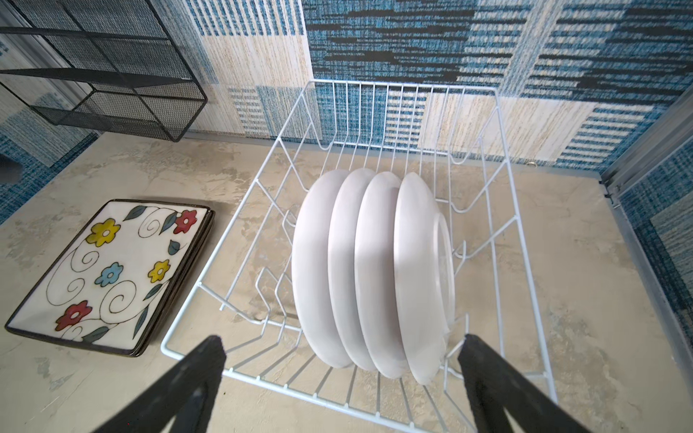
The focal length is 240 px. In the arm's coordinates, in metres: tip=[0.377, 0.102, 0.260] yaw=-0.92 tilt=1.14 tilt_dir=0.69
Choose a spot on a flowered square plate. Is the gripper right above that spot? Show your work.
Flowered square plate: at (97, 302)
Going straight down, the gripper lands at: (362, 399)
Offset right in the picture ≈ -0.372 m
Offset up in the picture ≈ 0.102 m
Picture right, in the arm's axes = (cos(yaw), sin(yaw)) = (cos(-0.92), sin(-0.92)) = (0.606, -0.796)
Picture up, in the arm's axes = (-sin(yaw), cos(yaw)) = (0.796, 0.606)
Move = offset right * picture right + offset up * picture up = -0.372 * (0.606, -0.796) + 0.102 * (0.796, 0.606) = (-0.144, 0.358) m
Goal = tip + move = (0.377, 0.102) + (-0.144, 0.358) = (0.233, 0.460) m
Distance to move = sqrt((-0.144)^2 + 0.358^2) = 0.386 m
Lined up (within 0.02 m)? 0.386 >= 0.02, so no
